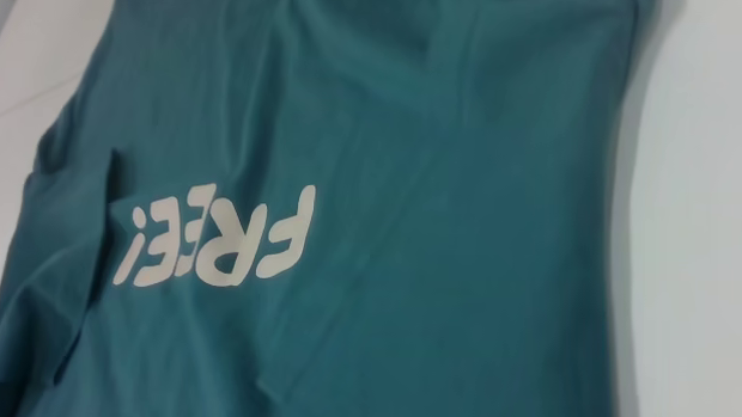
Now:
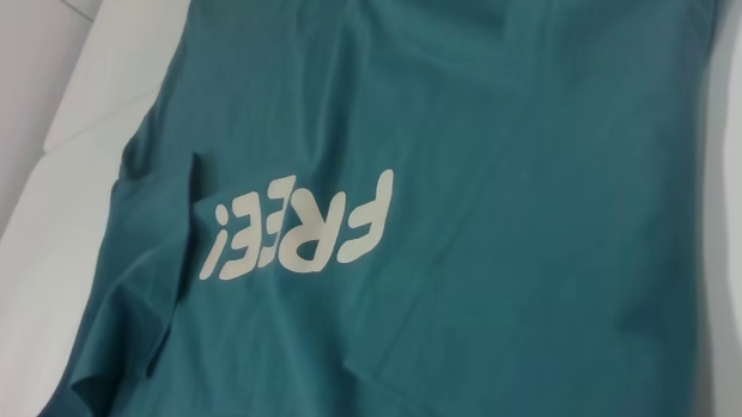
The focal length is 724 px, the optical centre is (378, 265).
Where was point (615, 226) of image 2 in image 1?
[524, 261]
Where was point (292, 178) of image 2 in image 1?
[213, 187]
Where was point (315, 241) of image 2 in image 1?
[234, 254]
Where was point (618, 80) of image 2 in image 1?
[533, 116]
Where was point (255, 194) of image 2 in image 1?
[174, 199]
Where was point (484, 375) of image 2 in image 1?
[393, 402]
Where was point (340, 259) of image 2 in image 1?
[259, 274]
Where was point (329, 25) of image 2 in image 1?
[258, 30]
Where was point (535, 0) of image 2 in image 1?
[459, 27]
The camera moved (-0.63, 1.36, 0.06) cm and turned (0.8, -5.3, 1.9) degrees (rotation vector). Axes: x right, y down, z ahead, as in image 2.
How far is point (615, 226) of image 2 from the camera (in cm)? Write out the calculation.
In image 1: (524, 261)
Lens distortion: small
With the camera's turn undone = (524, 261) rotated by (-0.8, 5.3, -1.9) degrees = (595, 265)
Shift in y = 265 - 226 = 39 px
Pixels from centre = 265 - 265 = 0 px
Depth = (focal length · move down - pixels from centre · move ahead) / shift = (724 · 1.36 - 0 · 0.06) / 39 = (984.64 - 0) / 39 = 984.64 / 39 = 25.2 cm
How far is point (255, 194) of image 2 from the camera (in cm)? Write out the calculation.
In image 1: (174, 199)
Lens distortion: small
With the camera's turn undone = (174, 199) rotated by (-0.8, 5.3, -1.9) degrees = (243, 216)
Shift in y = 216 - 194 = 22 px
Pixels from centre = 216 - 265 = -49 px
Depth = (focal length · move down - pixels from centre · move ahead) / shift = (724 · 1.36 - (-49) · 0.06) / 22 = (984.64 - (-2.94)) / 22 = 987.58 / 22 = 44.9 cm
